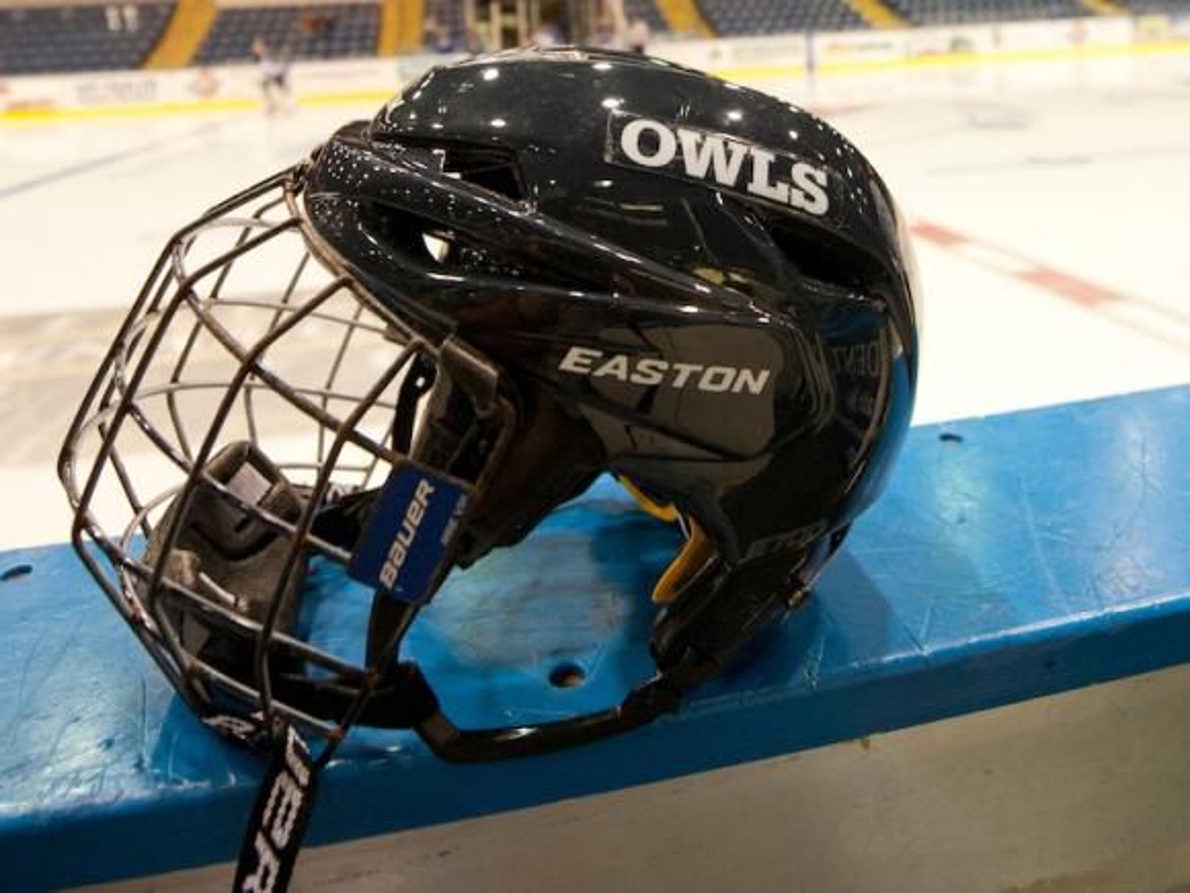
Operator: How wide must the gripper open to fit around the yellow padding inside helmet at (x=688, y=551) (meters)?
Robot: 0.031 meters
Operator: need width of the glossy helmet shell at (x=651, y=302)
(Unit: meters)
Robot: 0.218 meters
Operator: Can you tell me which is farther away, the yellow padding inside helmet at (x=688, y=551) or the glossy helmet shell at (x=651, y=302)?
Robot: the yellow padding inside helmet
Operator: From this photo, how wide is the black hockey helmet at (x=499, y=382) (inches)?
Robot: 9.4 inches
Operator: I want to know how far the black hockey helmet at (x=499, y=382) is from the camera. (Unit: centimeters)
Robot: 48.2 centimeters
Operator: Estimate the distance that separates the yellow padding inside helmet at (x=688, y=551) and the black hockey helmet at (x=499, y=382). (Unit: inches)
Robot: 6.2 inches
